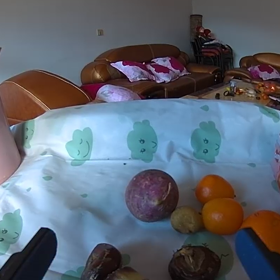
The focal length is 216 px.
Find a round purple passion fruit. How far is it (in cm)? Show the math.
Location: (151, 195)
Opposite edges: (125, 200), (178, 191)
Span in pixels = √((178 − 125)² + (200 − 191)²) = 54 px
True span ≈ 4.9 cm
Depth = focal length × true span ÷ span in pixels = 216 × 4.9 ÷ 54 = 19.6 cm
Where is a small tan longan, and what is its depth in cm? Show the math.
Location: (186, 219)
Opposite edges: (171, 223), (201, 216)
Span in pixels = √((201 − 171)² + (223 − 216)²) = 31 px
True span ≈ 2.8 cm
Depth = focal length × true span ÷ span in pixels = 216 × 2.8 ÷ 31 = 19.5 cm
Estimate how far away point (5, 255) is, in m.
0.166
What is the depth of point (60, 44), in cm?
206.1
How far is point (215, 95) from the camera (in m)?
1.728
